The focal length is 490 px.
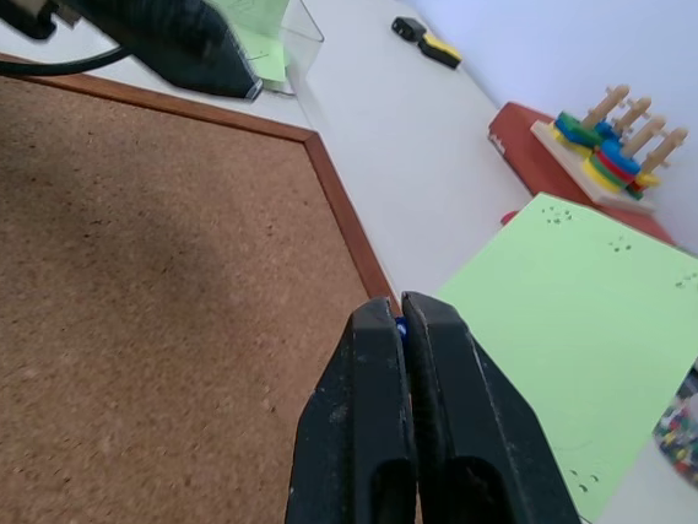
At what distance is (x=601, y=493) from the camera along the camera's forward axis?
0.09 meters

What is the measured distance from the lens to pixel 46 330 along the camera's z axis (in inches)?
6.83

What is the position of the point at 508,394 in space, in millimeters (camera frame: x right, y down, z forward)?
(23, 19, 68)

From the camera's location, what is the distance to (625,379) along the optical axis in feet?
0.36

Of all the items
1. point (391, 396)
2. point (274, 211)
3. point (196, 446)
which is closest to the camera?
point (391, 396)

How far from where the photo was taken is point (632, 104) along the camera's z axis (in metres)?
0.55

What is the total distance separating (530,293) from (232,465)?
0.398ft

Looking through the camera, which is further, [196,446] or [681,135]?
[681,135]

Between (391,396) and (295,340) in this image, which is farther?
(295,340)

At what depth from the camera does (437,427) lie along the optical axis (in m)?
0.06

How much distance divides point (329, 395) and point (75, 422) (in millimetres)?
129

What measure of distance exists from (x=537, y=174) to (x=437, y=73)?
24.9 centimetres

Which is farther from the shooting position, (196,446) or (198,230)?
(198,230)

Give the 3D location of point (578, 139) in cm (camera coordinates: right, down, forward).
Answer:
(25.6, -13.7, 53.4)

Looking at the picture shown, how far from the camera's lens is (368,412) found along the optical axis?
0.208 ft

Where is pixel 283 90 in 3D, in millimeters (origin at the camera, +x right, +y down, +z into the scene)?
(-58, -153, 430)

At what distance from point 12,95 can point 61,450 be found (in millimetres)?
190

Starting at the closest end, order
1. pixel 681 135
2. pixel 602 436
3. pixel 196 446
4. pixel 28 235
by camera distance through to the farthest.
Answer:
pixel 602 436 < pixel 196 446 < pixel 28 235 < pixel 681 135

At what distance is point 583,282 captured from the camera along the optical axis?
133 mm

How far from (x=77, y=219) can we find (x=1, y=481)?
113mm

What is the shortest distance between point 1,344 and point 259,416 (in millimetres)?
94

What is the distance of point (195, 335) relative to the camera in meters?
0.20

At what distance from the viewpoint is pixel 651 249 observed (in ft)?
0.46
